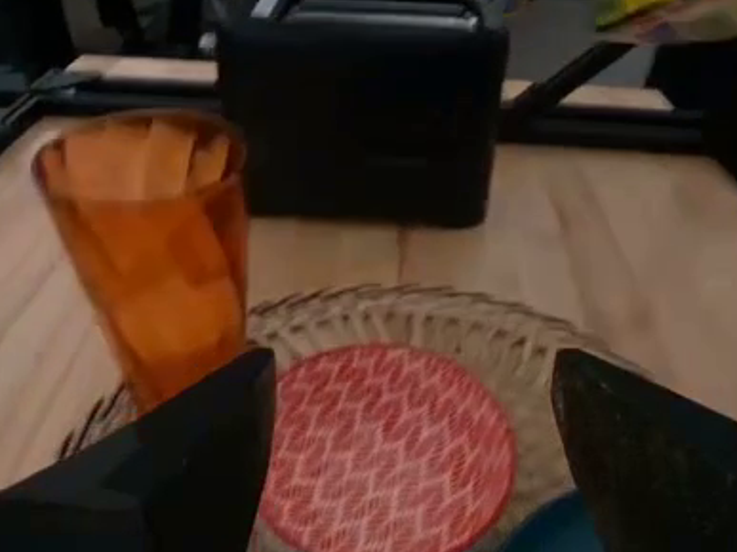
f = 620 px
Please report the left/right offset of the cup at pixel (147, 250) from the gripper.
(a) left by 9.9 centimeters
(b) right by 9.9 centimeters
a
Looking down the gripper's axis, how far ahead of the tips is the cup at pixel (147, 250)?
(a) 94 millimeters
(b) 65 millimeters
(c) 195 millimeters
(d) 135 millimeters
d
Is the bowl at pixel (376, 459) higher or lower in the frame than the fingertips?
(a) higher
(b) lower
b
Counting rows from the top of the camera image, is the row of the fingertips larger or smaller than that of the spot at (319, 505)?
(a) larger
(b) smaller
b
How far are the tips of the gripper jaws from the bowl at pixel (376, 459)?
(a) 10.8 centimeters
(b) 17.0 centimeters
b
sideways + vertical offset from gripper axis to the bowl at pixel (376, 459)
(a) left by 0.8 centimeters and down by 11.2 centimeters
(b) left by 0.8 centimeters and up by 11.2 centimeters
a
